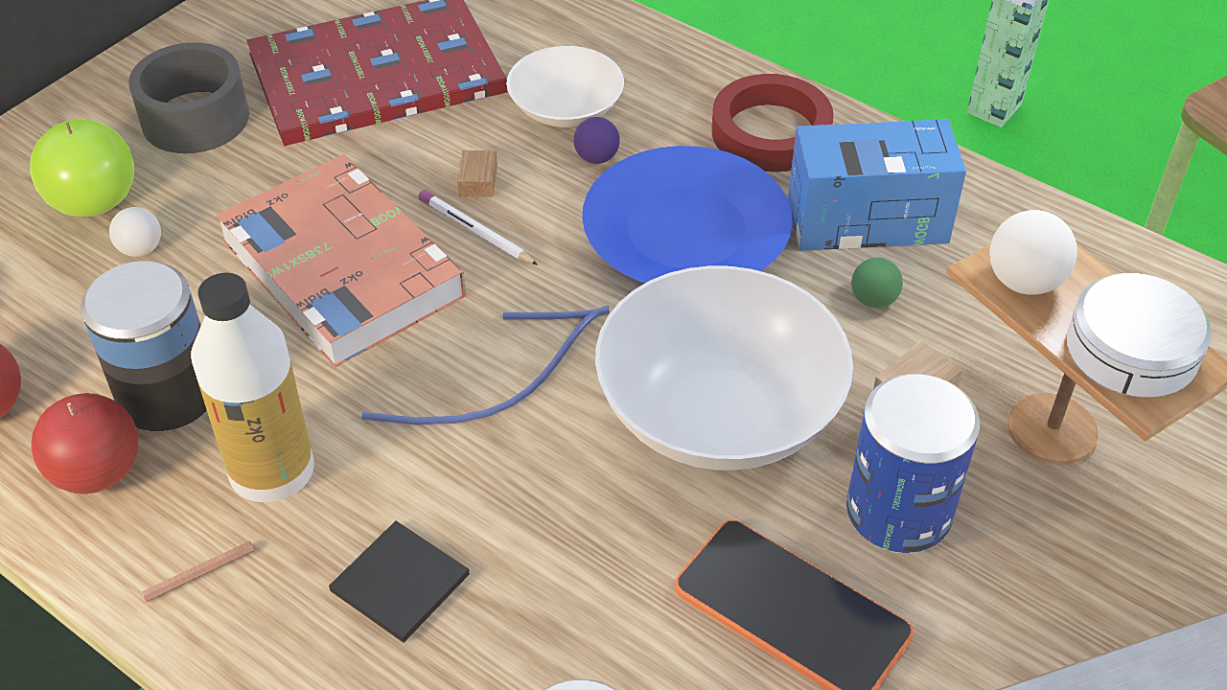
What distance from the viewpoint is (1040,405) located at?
3.634 feet

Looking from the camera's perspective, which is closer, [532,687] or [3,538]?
[532,687]

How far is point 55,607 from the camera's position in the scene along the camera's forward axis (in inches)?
39.63

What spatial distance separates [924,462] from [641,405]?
0.768 ft

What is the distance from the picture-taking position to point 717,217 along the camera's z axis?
4.095 ft

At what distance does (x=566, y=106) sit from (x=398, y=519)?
0.46 metres

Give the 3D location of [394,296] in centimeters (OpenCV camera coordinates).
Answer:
(-16.8, -3.7, 115.2)

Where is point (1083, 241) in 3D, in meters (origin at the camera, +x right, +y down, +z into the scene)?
(0.386, -0.085, 1.235)

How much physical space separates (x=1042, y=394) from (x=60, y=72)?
917 mm

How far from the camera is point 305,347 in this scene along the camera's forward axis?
1.16 m

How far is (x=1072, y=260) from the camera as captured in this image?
0.99 m

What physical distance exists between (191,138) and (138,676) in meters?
0.51

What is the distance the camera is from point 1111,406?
3.154ft

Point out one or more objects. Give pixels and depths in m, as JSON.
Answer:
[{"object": "can", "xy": [147, 342], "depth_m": 1.026}, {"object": "pencil", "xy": [474, 227], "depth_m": 1.233}]

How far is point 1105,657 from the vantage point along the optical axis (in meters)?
0.96

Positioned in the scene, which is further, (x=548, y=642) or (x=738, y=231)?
(x=738, y=231)

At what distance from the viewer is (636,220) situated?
1245 millimetres

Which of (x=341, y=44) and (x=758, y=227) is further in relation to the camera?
(x=341, y=44)
